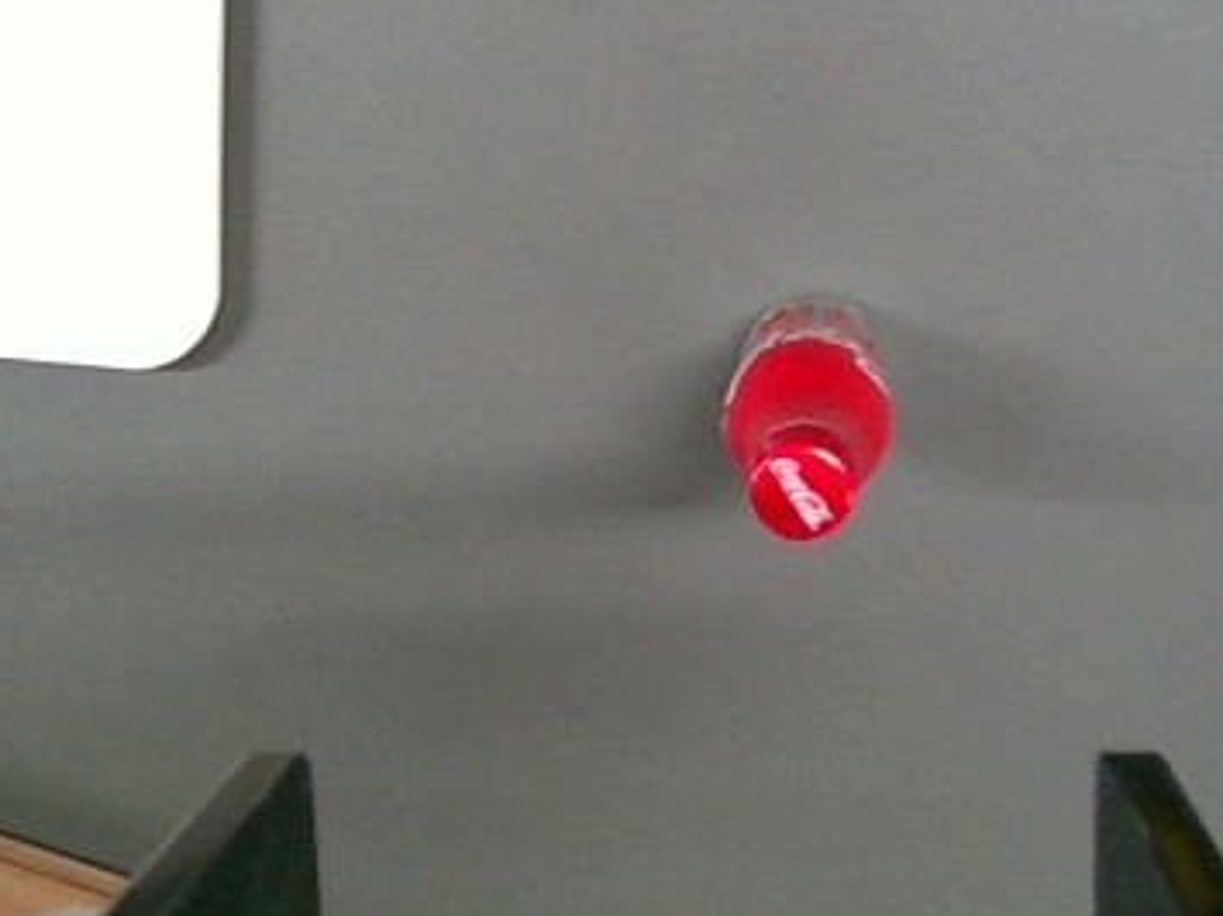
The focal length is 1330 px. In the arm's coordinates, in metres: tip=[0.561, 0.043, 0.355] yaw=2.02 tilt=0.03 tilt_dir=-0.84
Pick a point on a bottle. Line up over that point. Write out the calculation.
Bottle: pixel (807, 414)
Spot straight below the gripper: (765, 414)
Gap right in the image ≈ 0.012 m
Gap up in the image ≈ 0.000 m
Image right, in the arm's axes = (cos(yaw), sin(yaw)) = (cos(2.02), sin(2.02)) = (-0.434, 0.901)
Image up, in the arm's axes = (-sin(yaw), cos(yaw)) = (-0.901, -0.434)
Move = gap right * image right + gap up * image up = 0.012 * (-0.434, 0.901) + 0.000 * (-0.901, -0.434) = (-0.005, 0.011) m
New position = tip + move = (0.561, 0.043) + (-0.005, 0.011) = (0.556, 0.054) m
Length of the move = sqrt((-0.005)^2 + 0.011^2) = 0.012 m
Already lined up (within 0.02 m)? 0.012 < 0.02, so yes
